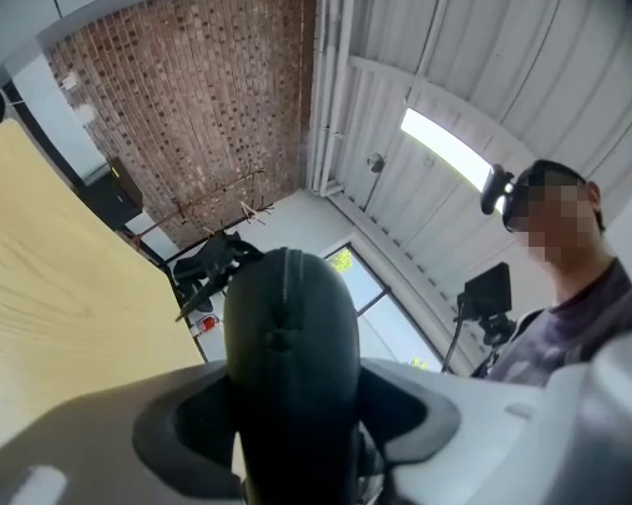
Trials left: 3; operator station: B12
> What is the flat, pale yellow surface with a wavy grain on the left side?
It looks like a wooden tabletop.
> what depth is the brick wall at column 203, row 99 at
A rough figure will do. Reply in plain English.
In this image, the depth of the brick wall at column 203, row 99 is roughly 1.2 m.
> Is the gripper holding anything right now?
Nothing that can be seen
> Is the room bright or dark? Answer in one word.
Bright
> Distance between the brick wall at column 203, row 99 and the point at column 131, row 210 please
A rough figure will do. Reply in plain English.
The brick wall at column 203, row 99 and the point at column 131, row 210 are 1.1 m apart.
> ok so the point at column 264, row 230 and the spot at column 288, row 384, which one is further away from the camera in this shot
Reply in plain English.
Comparing the spot at column 288, row 384 and the point at column 264, row 230, the more distant object is the point at column 264, row 230.
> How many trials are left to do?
There are 3 trials left.
